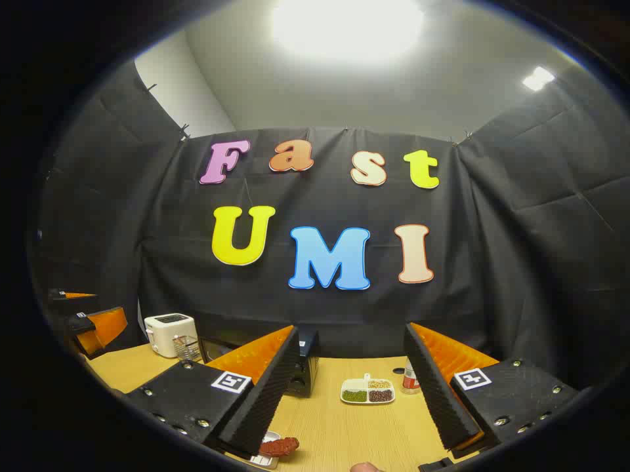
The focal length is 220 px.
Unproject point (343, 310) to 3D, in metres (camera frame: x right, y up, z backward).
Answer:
(0.104, -0.329, -0.771)

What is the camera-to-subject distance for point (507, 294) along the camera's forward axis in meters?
0.560

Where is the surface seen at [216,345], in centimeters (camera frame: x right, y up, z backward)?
(-28.7, -33.2, -46.4)

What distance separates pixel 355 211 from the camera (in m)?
0.885

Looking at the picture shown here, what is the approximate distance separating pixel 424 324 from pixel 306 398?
22.25 inches

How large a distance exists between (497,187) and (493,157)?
0.687 ft

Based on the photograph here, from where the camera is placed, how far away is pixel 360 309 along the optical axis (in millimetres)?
763

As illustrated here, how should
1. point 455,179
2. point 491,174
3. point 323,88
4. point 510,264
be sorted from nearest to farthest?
point 510,264 → point 491,174 → point 455,179 → point 323,88

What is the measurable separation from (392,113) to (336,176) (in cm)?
103.9

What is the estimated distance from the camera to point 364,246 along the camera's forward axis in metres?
0.835

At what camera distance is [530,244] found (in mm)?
496

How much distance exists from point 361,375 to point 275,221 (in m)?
0.764

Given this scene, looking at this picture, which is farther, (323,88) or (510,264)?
(323,88)

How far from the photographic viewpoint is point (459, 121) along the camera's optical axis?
3.502 feet

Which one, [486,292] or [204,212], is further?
[204,212]

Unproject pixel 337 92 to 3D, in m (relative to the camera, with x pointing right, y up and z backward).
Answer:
(0.132, 1.455, -1.463)

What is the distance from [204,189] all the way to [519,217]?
4.901ft

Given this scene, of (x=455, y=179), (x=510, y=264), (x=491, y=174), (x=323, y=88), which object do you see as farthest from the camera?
(x=323, y=88)

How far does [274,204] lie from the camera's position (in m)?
0.933

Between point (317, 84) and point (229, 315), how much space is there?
2086mm

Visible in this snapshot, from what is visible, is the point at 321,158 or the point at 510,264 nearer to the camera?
the point at 510,264

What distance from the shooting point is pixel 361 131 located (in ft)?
3.420

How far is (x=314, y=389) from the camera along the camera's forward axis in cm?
46.3
